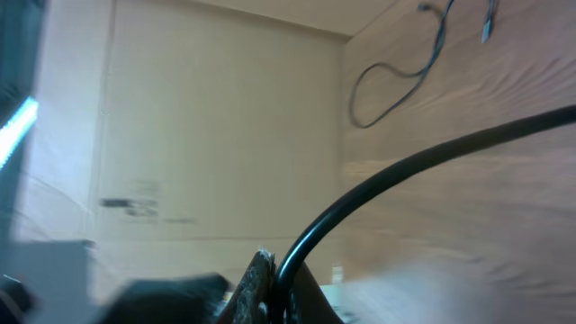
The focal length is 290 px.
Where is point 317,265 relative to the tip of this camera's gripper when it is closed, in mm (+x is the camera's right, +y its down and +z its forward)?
(98, 285, 799)

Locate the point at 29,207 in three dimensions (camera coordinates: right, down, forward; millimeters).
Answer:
(-599, 110, 676)

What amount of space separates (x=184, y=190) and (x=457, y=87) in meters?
0.671

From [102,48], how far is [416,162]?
881 mm

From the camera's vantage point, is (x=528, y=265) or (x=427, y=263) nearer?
(x=528, y=265)

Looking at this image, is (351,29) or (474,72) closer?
(474,72)

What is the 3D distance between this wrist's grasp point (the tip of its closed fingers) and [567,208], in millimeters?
436

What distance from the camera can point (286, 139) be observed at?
2.872ft

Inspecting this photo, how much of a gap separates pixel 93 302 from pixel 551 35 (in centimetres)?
102.1

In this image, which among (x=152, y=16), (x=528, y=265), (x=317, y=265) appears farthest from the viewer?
(x=317, y=265)

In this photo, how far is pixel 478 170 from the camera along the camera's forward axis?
18.53 inches

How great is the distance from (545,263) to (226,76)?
0.776 m

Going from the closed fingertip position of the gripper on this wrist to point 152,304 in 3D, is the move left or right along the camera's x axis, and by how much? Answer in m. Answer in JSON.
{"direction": "left", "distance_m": 0.084}

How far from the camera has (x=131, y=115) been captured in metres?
0.753

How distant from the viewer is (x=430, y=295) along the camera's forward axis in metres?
0.552

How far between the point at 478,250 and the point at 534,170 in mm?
152

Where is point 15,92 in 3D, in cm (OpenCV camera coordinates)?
(-254.4, -64.6, 273.2)

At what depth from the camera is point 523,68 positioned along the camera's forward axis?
1.353 feet

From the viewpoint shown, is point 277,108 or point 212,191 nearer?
point 212,191

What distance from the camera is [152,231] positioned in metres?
0.755

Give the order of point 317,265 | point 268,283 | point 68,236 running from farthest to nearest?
1. point 317,265
2. point 68,236
3. point 268,283

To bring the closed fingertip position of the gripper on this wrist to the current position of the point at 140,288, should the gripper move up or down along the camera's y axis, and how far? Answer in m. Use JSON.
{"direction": "down", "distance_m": 0.050}

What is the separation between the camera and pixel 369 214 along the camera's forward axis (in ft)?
2.486

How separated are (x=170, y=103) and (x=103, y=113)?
16.4 centimetres

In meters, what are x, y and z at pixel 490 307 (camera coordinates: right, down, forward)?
(0.314, 0.224, 0.442)

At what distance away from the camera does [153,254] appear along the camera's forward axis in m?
0.754

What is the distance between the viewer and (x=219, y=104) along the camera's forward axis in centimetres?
82.1
